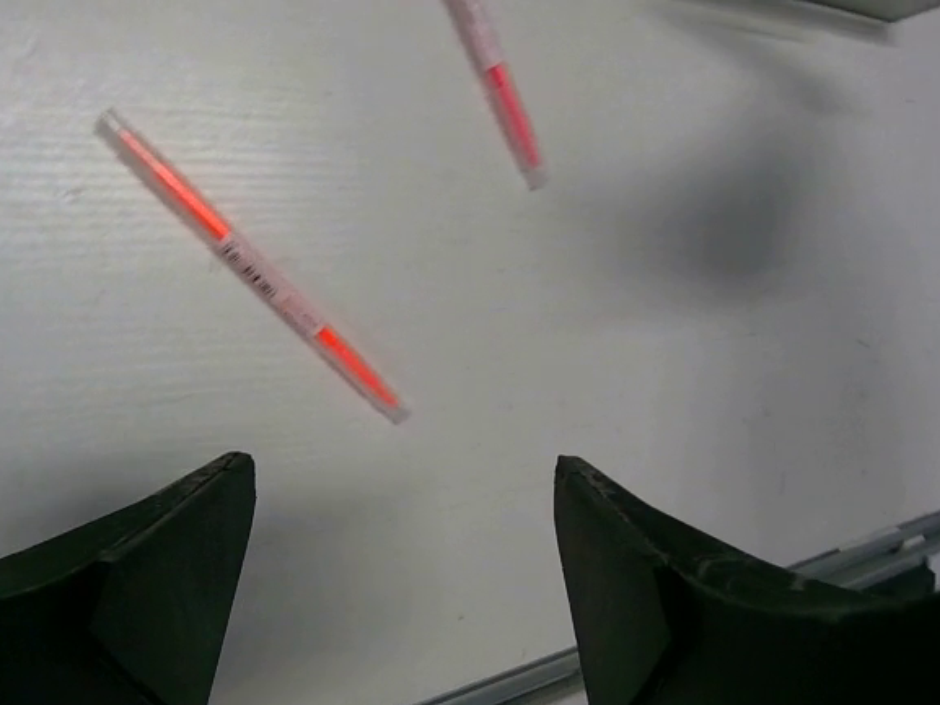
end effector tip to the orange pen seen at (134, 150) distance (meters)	0.15
